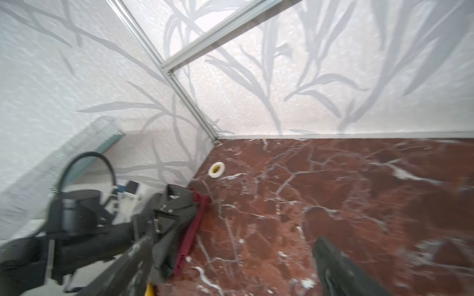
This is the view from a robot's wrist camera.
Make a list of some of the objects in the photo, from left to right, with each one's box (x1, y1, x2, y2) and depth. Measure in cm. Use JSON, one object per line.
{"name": "dark red cloth", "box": [173, 189, 210, 275], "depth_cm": 50.7}
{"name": "white tape roll", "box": [208, 162, 225, 178], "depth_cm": 70.5}

